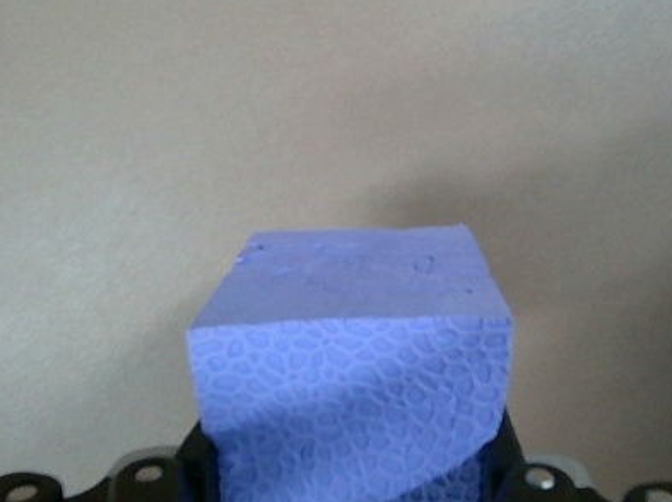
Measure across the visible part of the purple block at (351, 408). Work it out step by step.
Real size ≈ 5.6 cm
Endpoints: (201, 410), (504, 407)
Size in pixels = √((504 − 201)² + (410 − 407)²) = 303 px
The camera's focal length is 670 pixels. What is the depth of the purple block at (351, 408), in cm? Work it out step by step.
Distance from the camera = focal length × real size ÷ size in pixels = 670 × 5.6 ÷ 303 = 12.4 cm
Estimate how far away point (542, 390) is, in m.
0.27
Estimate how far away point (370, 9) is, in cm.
26.0
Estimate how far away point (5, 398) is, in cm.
25.5
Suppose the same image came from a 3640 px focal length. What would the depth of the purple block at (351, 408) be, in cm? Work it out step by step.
Distance from the camera = focal length × real size ÷ size in pixels = 3640 × 5.6 ÷ 303 = 67.3 cm
